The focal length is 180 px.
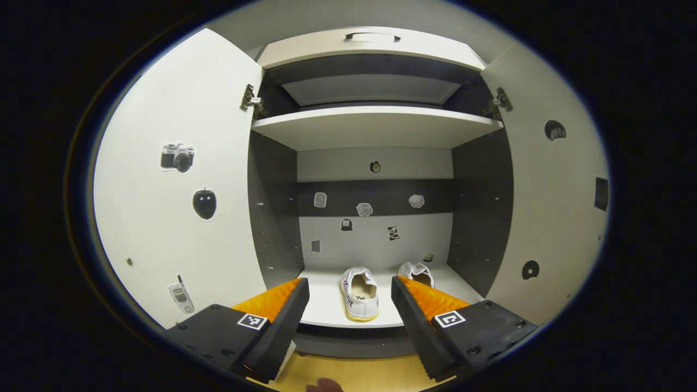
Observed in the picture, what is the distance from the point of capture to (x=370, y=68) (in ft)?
1.005

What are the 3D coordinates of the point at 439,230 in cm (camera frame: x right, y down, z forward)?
(29.1, 11.8, 48.8)

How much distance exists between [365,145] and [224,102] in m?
0.380

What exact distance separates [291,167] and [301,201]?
11.8 centimetres

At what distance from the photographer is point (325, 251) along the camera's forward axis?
52.2cm

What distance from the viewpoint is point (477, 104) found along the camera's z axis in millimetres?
275

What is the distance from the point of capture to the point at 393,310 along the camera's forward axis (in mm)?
299

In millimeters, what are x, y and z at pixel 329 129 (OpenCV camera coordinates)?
(-39, -166, 348)

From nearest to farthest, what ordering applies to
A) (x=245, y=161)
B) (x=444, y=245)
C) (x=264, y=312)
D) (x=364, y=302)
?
(x=264, y=312), (x=245, y=161), (x=364, y=302), (x=444, y=245)

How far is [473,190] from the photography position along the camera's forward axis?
1.214 ft

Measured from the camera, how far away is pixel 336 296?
372mm

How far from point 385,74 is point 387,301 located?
638mm

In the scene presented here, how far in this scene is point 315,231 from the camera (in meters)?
0.519

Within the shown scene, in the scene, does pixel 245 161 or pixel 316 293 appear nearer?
pixel 245 161

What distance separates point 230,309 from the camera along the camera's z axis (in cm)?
6.5

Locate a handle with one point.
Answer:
(373,37)

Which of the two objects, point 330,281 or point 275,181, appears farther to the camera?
point 330,281

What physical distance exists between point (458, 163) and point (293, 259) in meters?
0.584

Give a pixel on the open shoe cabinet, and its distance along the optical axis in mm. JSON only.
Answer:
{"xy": [375, 128], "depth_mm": 341}
